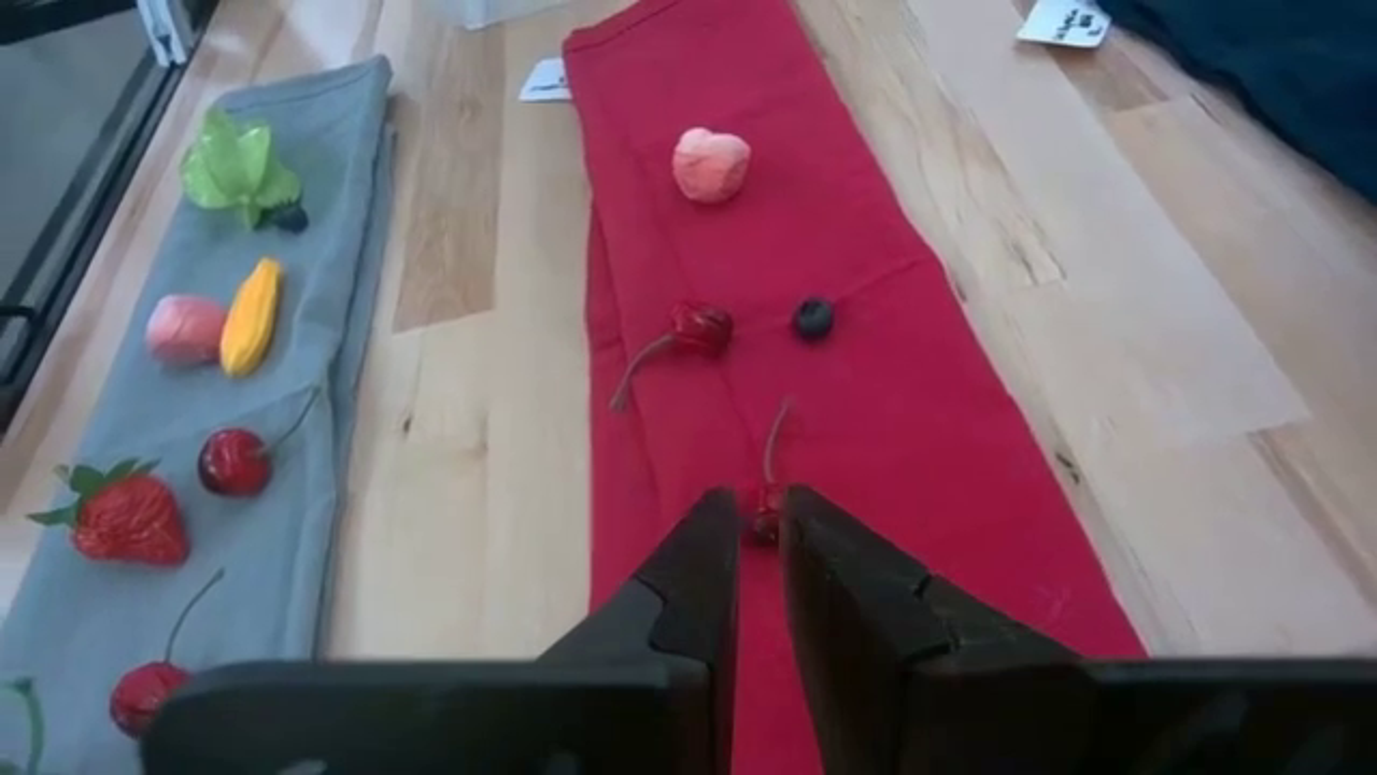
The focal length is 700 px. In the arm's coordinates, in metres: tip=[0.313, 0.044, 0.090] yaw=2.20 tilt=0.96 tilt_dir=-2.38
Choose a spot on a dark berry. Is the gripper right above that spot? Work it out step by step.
Dark berry: pixel (814, 319)
Where the gripper would land: (793, 663)
Gap right in the image ≈ 0.016 m
Gap up in the image ≈ 0.111 m
Image right, in the arm's axes = (cos(yaw), sin(yaw)) = (cos(2.20), sin(2.20)) = (-0.589, 0.808)
Image up, in the arm's axes = (-sin(yaw), cos(yaw)) = (-0.808, -0.589)
Move = gap right * image right + gap up * image up = 0.016 * (-0.589, 0.808) + 0.111 * (-0.808, -0.589) = (-0.099, -0.052) m
Goal = tip + move = (0.313, 0.044) + (-0.099, -0.052) = (0.214, -0.008) m
Distance to move = sqrt((-0.099)^2 + (-0.052)^2) = 0.112 m
Lined up (within 0.02 m)? 0.112 >= 0.02, so no
